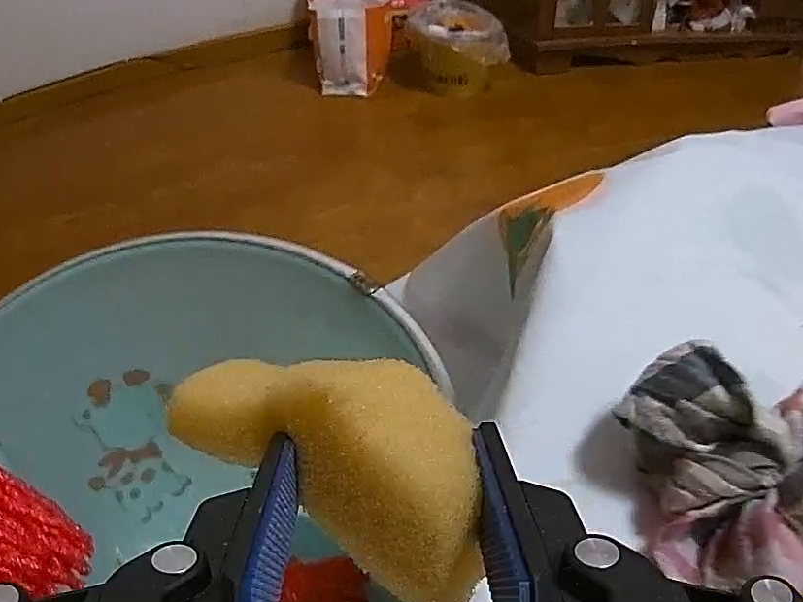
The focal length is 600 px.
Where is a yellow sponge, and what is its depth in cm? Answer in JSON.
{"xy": [386, 462], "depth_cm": 10.3}
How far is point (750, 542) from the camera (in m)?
0.12
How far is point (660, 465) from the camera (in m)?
0.14
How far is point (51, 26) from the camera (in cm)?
152.7
